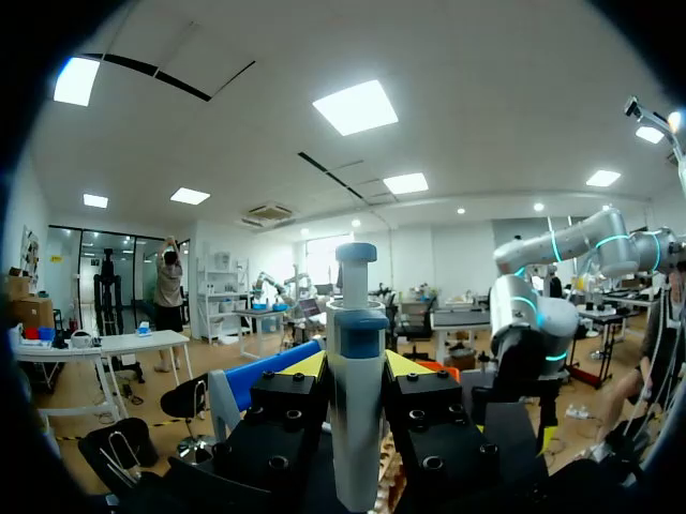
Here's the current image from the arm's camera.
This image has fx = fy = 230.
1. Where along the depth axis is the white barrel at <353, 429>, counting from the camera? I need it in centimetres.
8.4 cm
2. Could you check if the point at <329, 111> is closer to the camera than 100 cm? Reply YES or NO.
NO
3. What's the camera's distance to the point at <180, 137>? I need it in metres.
1.545 m
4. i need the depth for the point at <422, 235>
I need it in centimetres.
536.4 cm
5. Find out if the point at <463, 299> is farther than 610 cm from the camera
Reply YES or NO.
NO
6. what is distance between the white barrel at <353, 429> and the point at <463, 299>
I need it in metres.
4.044 m
